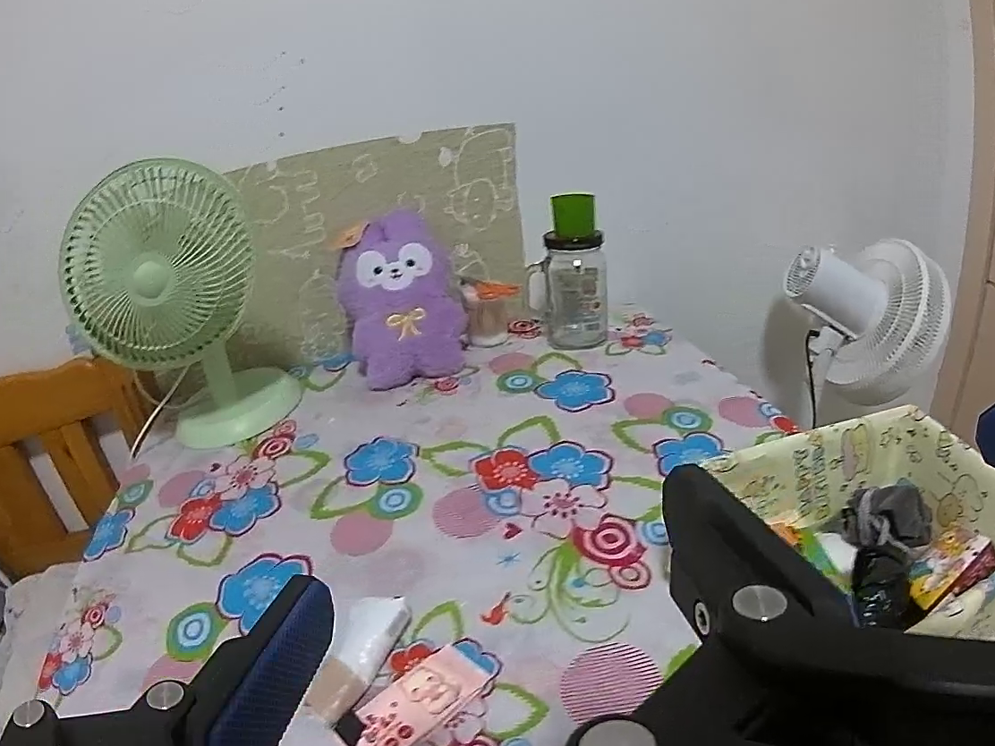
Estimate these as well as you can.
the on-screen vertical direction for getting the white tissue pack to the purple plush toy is up
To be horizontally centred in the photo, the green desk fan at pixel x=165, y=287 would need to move right.
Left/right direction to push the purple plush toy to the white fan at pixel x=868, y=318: right.
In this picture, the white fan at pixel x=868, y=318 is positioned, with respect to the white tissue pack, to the right.
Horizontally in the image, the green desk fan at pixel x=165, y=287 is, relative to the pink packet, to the left.
